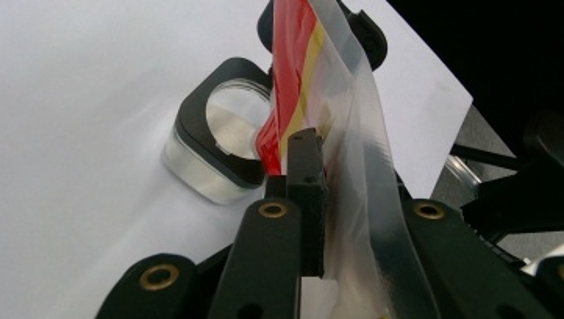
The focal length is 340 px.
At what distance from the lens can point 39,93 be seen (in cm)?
24.6

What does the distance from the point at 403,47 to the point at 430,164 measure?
0.164 m

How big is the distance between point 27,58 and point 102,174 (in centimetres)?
10.1

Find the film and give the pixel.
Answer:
(355, 122)

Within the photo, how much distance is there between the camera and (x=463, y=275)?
5.6 centimetres

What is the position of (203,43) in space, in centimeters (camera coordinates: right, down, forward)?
(-7.3, -10.9, 31.7)

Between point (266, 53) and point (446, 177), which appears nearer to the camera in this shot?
point (266, 53)

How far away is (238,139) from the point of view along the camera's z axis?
0.304m

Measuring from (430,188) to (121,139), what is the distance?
32.9cm

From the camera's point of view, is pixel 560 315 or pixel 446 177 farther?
pixel 446 177

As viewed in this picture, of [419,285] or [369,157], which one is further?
[369,157]

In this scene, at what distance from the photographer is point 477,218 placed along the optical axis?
536 mm

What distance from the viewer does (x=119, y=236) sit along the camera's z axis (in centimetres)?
24.2

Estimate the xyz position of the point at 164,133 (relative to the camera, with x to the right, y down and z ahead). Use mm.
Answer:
(-95, -21, 277)

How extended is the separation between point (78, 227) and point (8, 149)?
6.9cm

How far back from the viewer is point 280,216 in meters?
0.074

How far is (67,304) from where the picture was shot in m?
0.220

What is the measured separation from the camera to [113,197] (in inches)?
9.75
